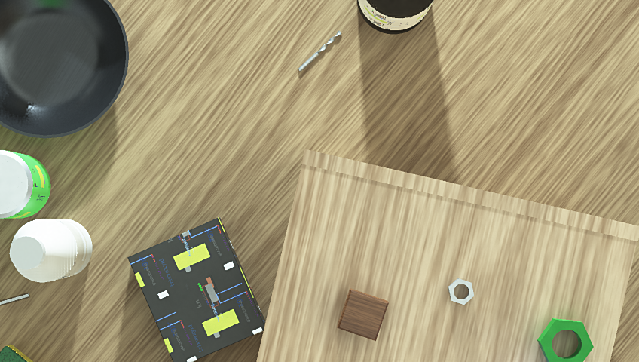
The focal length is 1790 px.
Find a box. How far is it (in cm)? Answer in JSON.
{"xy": [197, 292], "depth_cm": 178.6}
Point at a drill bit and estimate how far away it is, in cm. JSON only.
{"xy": [317, 53], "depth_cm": 183.4}
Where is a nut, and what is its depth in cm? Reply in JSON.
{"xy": [558, 326], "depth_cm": 146.6}
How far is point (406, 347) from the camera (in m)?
1.486
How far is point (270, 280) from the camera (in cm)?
183.4
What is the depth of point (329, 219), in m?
1.488
